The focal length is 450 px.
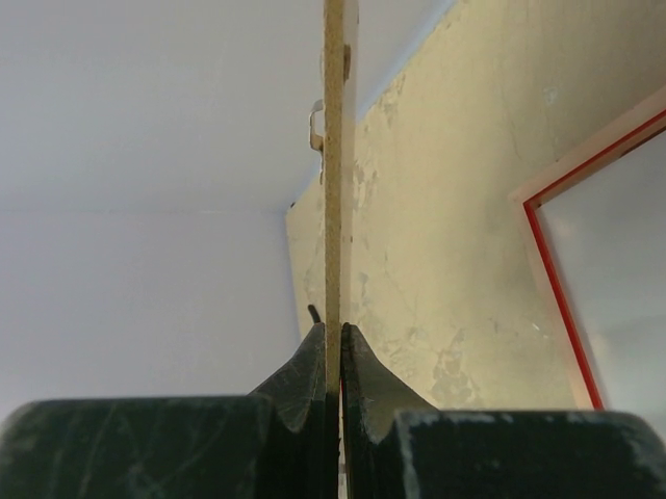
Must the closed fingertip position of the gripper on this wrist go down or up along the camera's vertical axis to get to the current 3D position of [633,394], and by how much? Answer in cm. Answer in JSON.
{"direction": "down", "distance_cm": 8.4}

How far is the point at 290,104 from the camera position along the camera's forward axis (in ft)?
2.277

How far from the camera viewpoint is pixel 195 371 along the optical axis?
0.946 metres

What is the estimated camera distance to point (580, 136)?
0.375 m

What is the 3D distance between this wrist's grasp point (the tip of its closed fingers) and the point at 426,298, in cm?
45.6

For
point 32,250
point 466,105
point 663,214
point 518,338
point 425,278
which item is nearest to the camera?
point 663,214

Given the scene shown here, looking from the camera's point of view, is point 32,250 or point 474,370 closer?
point 474,370

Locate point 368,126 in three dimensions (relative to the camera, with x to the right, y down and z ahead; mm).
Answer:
(57, -194, 713)

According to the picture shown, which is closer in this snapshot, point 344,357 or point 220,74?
point 344,357

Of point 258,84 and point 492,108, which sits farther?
point 258,84

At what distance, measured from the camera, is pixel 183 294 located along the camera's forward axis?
983 mm

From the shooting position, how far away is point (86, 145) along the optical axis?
723mm

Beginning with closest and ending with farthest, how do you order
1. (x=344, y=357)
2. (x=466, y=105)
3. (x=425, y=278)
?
(x=344, y=357), (x=466, y=105), (x=425, y=278)

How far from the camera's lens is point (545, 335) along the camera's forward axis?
413 mm

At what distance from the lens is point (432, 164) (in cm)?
56.6

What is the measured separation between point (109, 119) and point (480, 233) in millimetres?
545

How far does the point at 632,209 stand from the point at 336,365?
332mm

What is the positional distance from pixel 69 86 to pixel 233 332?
581 mm

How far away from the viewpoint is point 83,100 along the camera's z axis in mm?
620

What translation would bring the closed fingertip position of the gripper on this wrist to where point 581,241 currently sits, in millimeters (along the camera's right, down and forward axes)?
(210, -35, 229)

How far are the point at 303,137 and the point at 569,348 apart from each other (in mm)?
560

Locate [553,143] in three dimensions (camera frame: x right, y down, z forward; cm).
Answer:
(19.9, -9.5, 40.2)

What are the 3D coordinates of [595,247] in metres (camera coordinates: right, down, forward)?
(0.217, -0.001, 0.365)

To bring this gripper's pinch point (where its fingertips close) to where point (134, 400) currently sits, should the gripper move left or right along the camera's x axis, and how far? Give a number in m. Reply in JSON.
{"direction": "left", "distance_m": 0.017}

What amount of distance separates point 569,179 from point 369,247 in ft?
1.216

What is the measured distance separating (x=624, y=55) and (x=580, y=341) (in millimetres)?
232

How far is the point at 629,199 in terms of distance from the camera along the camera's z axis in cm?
33.9
